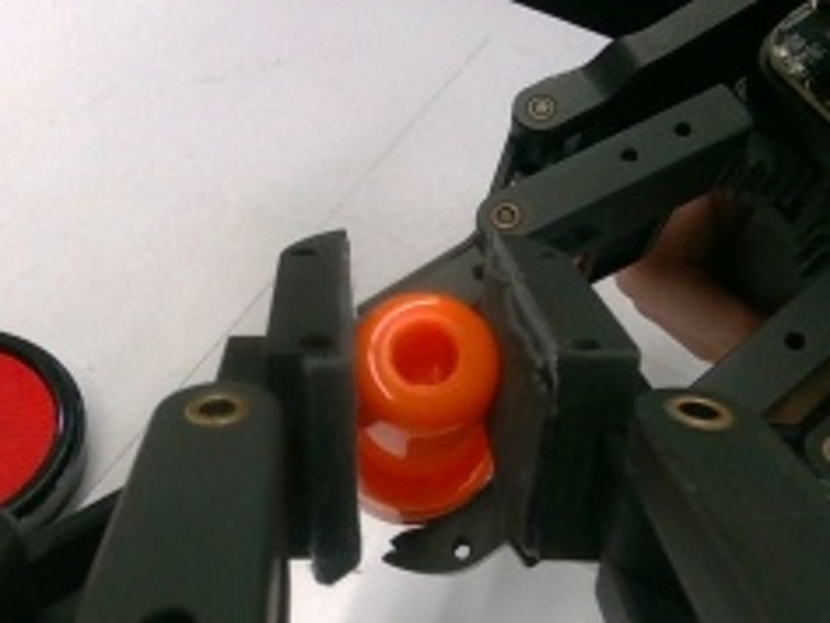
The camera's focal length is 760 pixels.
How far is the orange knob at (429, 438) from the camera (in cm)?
10.3
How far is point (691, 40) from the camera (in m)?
0.132
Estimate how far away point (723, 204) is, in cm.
16.5
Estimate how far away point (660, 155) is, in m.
0.129
